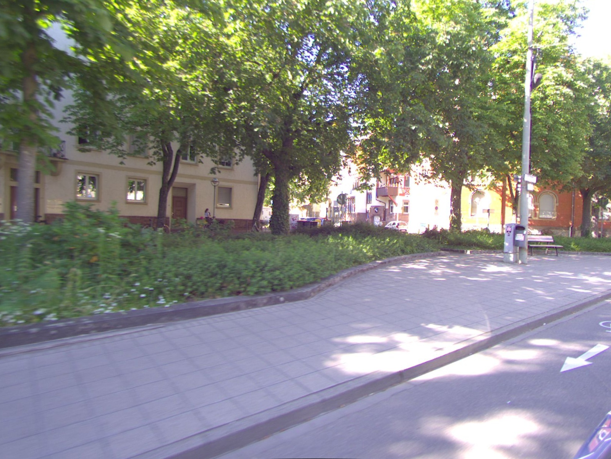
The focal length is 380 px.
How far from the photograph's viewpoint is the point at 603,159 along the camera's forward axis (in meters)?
21.5

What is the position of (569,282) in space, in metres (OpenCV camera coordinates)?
(6.41, 1.24, 9.05)

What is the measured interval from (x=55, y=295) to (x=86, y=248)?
2.53ft

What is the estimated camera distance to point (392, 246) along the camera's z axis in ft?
38.7

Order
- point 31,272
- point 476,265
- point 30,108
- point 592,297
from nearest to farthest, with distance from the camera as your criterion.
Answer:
point 31,272 < point 30,108 < point 592,297 < point 476,265

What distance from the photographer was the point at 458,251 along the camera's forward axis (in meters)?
15.9

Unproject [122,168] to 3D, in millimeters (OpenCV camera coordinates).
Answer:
(-11783, -3739, 24693)

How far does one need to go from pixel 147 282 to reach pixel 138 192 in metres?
22.8

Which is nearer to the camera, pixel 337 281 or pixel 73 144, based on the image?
pixel 337 281

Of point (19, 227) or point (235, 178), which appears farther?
point (235, 178)

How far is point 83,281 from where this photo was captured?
16.3ft

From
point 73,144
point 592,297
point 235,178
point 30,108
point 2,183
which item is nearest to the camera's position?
point 30,108

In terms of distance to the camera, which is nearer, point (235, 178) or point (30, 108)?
point (30, 108)

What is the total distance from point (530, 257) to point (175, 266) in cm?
1370

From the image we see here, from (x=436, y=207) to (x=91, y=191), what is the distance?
29.3 metres

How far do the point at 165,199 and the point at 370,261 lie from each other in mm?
20812

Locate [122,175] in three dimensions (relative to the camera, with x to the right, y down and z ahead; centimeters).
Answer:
(-1179, -333, 2473)

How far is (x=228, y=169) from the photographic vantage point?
30.2 m

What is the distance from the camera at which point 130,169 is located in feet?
82.3

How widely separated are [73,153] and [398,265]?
20.8 m

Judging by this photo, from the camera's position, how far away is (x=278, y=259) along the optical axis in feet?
20.3

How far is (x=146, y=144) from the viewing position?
68.7 feet

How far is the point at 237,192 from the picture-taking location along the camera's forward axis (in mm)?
30809
